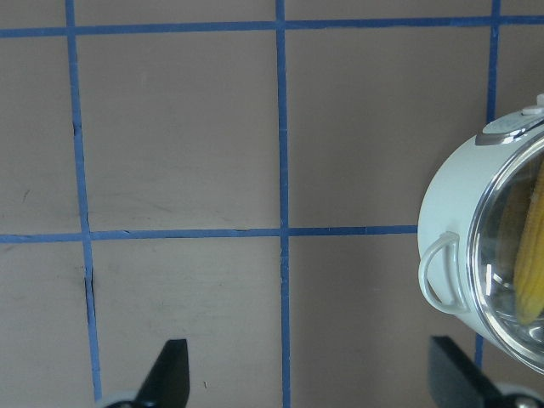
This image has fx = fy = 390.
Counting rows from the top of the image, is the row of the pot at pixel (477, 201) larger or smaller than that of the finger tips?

The row number is smaller for the pot at pixel (477, 201).

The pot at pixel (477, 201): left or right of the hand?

Right, no doubt.

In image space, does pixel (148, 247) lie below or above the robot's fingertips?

Pixel (148, 247) appears above the robot's fingertips in the 2D image.

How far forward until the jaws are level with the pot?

About 17.8 cm along the axis.

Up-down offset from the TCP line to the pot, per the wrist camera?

4.2 cm up.

